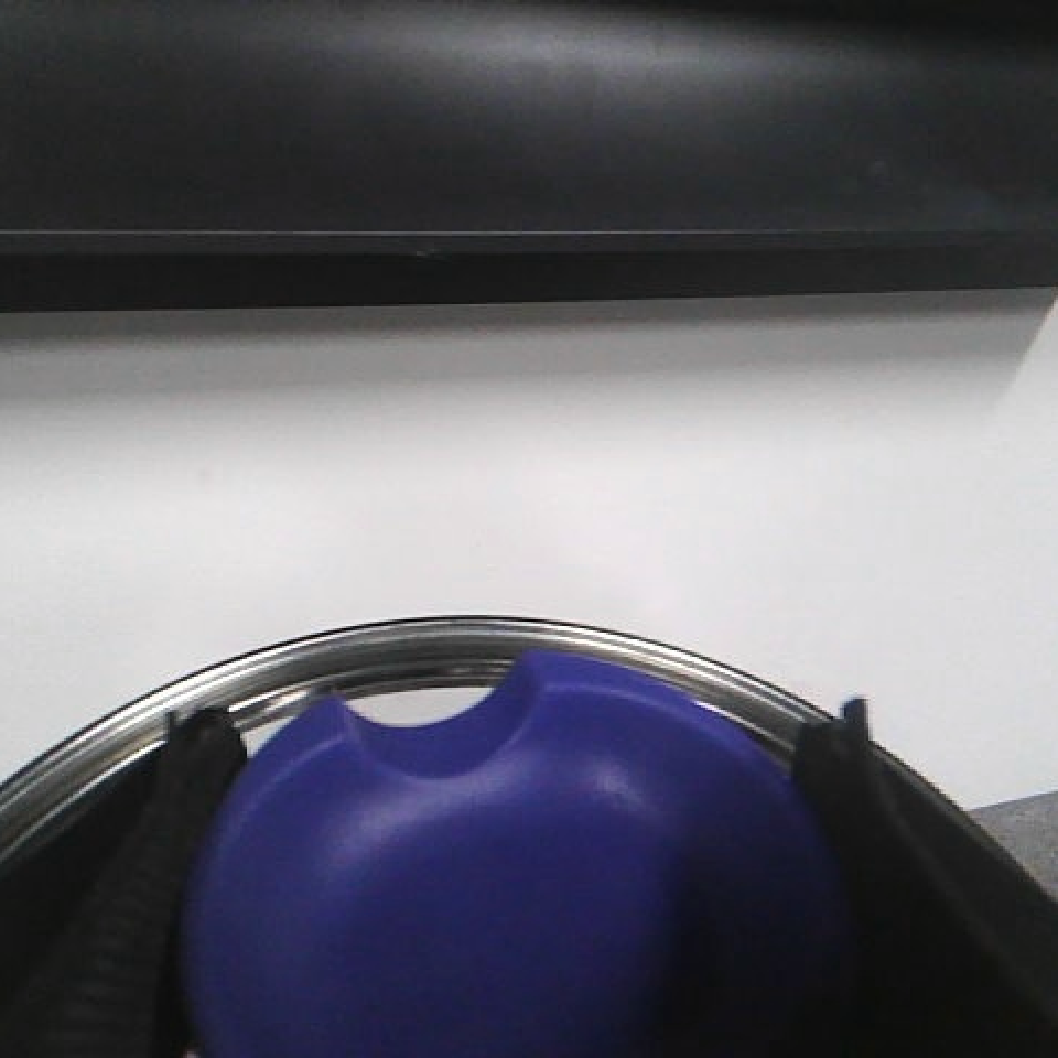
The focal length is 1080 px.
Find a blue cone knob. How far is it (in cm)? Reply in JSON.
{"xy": [574, 869], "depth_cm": 9.4}
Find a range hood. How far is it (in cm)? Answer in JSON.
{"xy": [78, 153], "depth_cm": 28.7}
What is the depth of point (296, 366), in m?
0.381
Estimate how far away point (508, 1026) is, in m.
0.089
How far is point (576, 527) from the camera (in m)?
0.445
